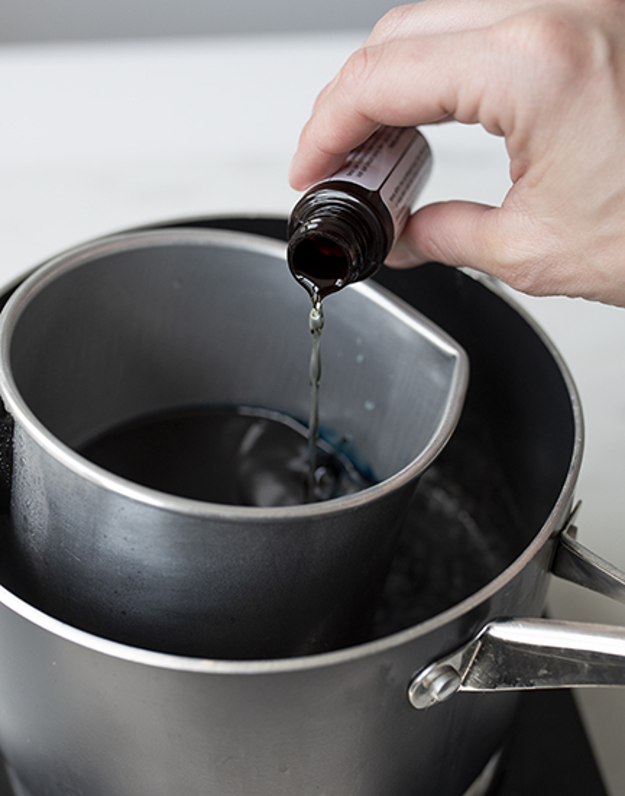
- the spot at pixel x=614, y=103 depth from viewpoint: 31.1 cm
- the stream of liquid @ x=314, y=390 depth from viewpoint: 38.3 cm
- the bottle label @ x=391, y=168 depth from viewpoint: 35.8 cm
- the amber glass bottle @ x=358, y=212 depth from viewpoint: 34.8 cm
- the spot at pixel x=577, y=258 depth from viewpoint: 34.0 cm
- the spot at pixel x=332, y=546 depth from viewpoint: 32.0 cm
